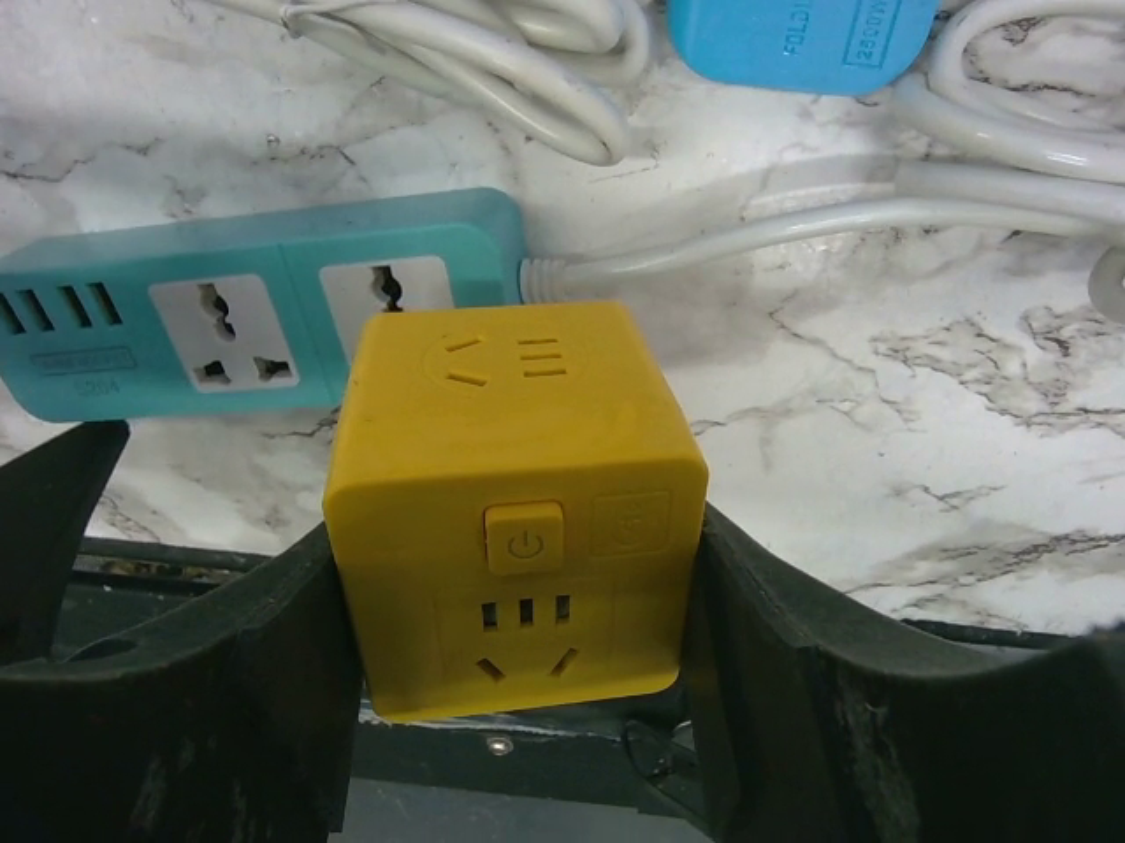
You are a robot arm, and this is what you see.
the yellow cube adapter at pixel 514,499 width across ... 58 mm
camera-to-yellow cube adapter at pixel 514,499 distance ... 105 mm
